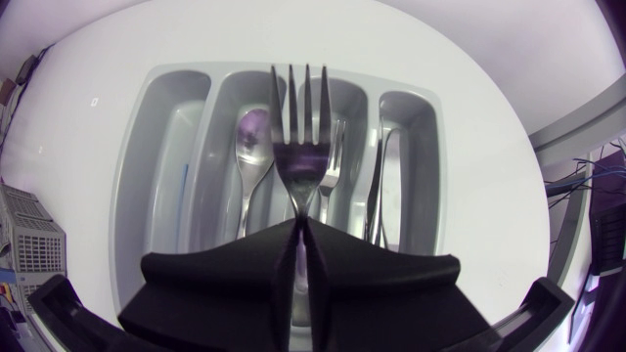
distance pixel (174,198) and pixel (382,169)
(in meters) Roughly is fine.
~0.21 meters.

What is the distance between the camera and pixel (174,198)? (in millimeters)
~198 millimeters.

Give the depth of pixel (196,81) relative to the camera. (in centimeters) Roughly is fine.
~18 centimeters.

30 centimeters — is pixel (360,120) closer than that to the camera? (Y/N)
Y.

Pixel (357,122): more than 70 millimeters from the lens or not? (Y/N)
Y.

